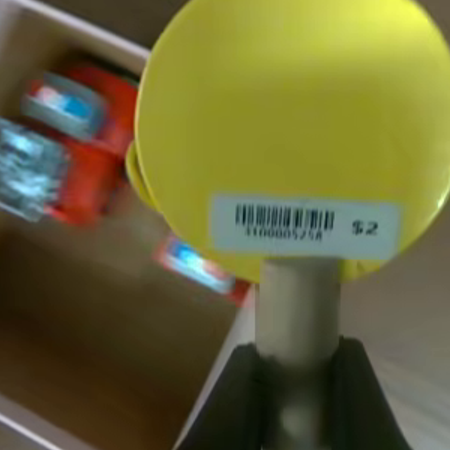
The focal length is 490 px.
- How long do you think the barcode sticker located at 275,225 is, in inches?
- About 1.2 inches.
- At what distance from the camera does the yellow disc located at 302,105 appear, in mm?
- About 73 millimetres.
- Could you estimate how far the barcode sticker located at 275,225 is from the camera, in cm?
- About 7.7 centimetres.
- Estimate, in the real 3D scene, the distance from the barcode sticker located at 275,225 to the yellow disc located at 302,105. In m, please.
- About 0.019 metres.
